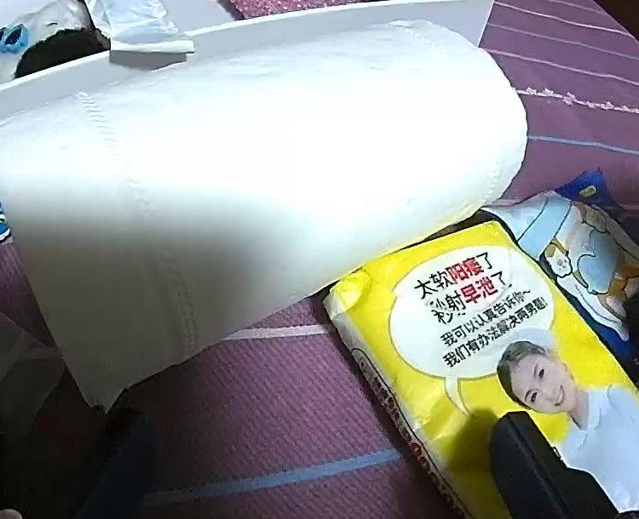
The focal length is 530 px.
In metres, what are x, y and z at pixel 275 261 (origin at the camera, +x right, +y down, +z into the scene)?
(-0.010, 0.000, 0.117)

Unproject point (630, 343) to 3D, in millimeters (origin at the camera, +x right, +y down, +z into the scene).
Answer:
(105, 27, 153)

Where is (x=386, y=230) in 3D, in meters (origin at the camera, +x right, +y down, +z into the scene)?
(0.017, -0.007, 0.136)

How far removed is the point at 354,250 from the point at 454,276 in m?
0.03

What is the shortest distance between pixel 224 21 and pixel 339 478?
0.761 ft

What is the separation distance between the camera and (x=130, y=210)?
97 millimetres

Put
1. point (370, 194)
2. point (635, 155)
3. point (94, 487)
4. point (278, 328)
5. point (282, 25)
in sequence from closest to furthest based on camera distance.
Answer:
point (94, 487) < point (370, 194) < point (278, 328) < point (282, 25) < point (635, 155)

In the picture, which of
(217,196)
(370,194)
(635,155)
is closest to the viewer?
(217,196)

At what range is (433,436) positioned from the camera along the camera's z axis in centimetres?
12.1

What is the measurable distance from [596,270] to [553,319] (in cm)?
4.4

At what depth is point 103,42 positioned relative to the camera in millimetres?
162

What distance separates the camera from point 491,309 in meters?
0.14

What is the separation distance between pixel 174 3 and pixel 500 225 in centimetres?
21.7

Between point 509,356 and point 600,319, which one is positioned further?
point 600,319

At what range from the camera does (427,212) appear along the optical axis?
14.2 centimetres

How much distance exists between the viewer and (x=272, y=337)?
0.483 feet

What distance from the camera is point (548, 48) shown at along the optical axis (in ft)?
1.07

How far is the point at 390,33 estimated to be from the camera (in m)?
0.15

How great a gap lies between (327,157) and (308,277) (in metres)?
0.03

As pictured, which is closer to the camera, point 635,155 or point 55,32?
point 55,32

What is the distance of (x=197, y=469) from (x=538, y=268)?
0.12 meters

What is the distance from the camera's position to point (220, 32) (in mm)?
176
